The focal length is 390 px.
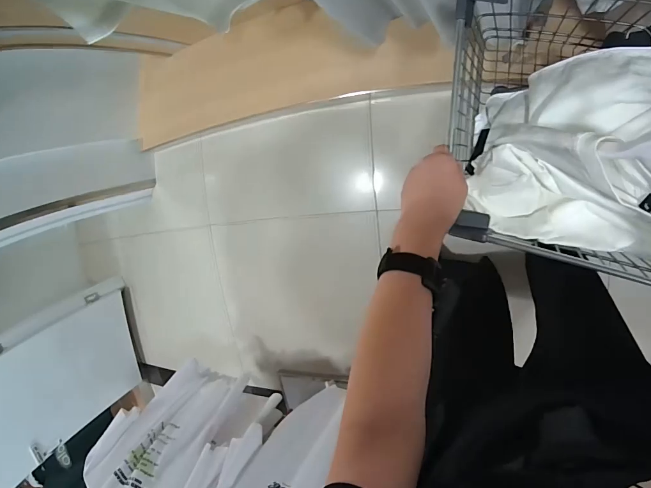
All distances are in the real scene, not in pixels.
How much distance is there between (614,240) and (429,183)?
0.946ft

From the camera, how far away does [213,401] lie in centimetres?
128.0

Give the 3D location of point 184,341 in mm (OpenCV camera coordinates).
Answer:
(-808, 497, 2042)

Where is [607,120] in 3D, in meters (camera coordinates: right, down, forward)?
(0.382, -0.191, 0.432)

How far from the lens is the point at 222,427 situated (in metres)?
1.173

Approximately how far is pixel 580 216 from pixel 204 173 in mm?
1561

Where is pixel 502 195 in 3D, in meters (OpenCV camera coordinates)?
(0.239, -0.070, 0.498)

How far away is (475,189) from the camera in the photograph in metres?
0.529

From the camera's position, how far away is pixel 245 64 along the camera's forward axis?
4.487 feet

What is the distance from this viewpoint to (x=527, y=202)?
48.7cm

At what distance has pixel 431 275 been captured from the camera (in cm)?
38.5

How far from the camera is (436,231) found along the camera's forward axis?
41.3cm

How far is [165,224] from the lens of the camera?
6.273 ft

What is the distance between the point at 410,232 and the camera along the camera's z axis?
410mm
